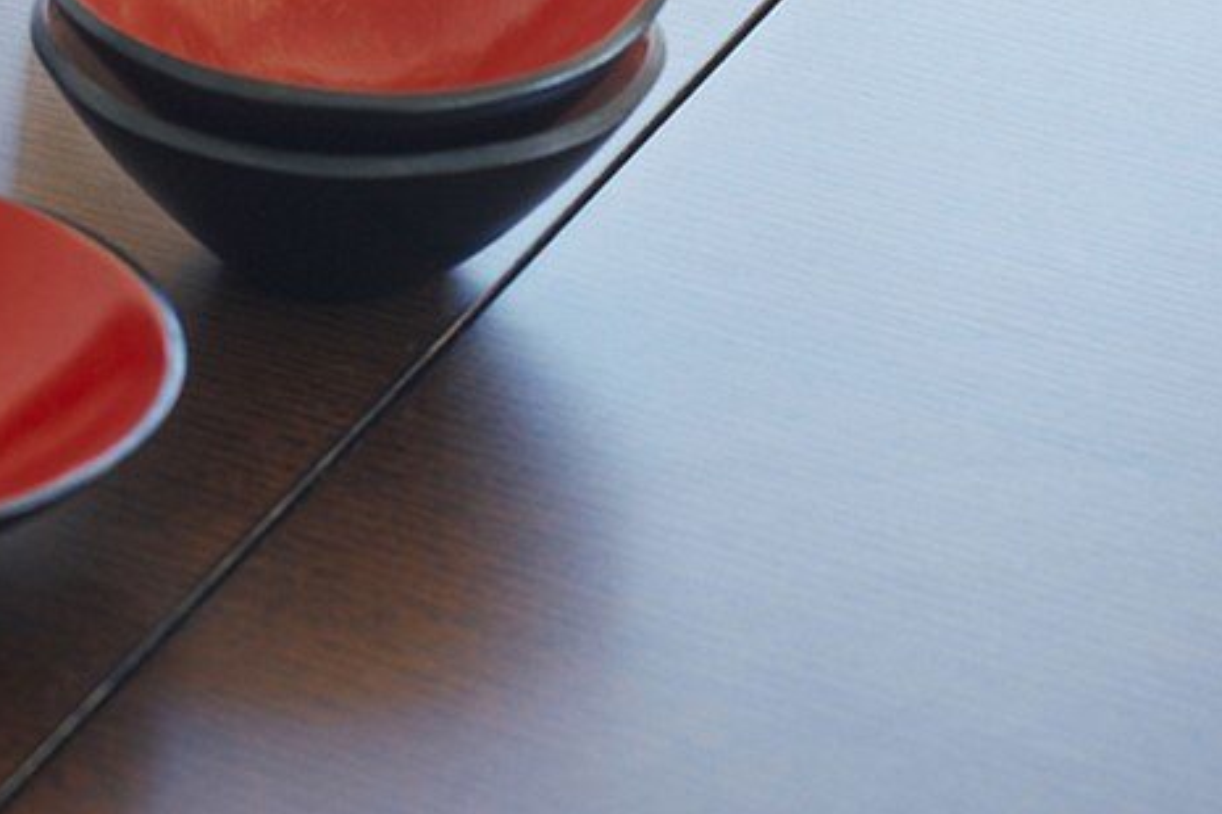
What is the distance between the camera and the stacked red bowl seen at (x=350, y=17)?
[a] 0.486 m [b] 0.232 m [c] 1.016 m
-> c
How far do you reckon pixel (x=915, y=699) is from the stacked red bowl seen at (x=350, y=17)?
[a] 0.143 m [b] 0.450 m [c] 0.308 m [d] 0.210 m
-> d
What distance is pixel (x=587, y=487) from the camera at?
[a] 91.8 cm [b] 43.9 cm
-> a
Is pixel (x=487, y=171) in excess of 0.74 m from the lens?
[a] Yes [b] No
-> a
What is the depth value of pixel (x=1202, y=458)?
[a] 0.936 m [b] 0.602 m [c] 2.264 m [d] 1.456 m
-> a
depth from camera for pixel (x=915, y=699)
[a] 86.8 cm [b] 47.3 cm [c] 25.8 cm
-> a
